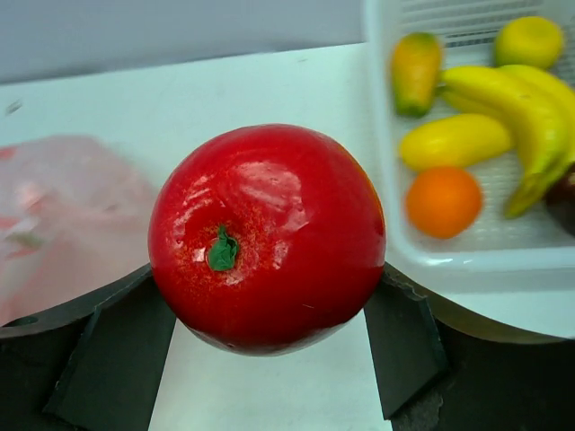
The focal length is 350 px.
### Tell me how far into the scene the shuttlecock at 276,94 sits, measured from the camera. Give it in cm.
not in view

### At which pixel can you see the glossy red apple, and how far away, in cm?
267,235, 9.1 centimetres

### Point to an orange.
444,201

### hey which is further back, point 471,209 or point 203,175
point 471,209

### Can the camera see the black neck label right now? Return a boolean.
false

